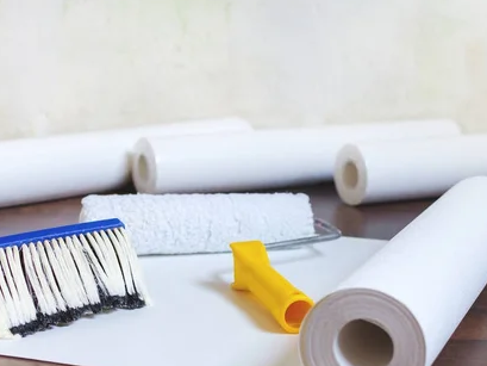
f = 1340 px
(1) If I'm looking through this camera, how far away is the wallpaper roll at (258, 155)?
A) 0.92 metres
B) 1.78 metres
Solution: B
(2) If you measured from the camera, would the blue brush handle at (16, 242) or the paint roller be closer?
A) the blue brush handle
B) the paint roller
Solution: A
